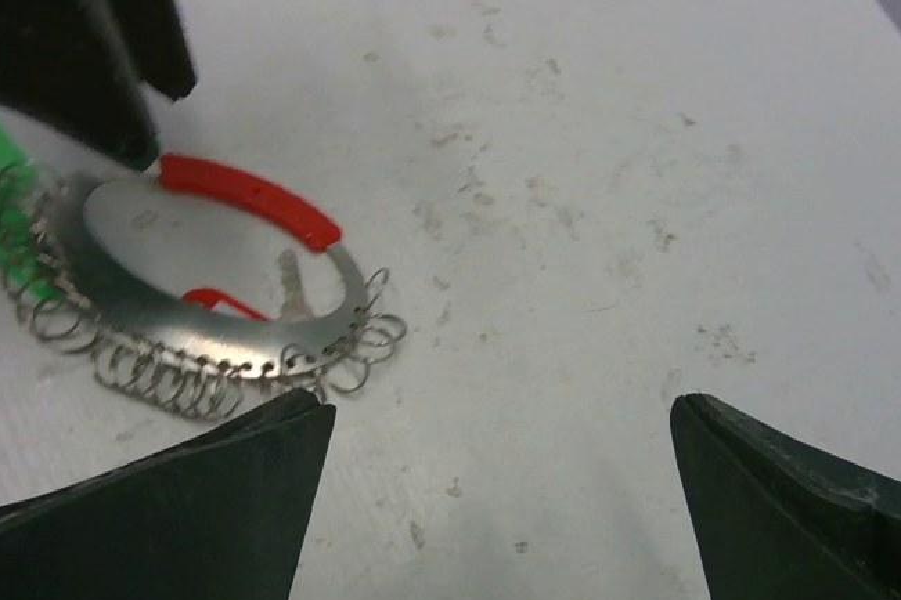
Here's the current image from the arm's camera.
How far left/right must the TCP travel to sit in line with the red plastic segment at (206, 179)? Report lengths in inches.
Close to 5 inches left.

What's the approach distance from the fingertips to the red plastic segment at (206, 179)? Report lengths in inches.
The red plastic segment at (206, 179) is 5 inches ahead.

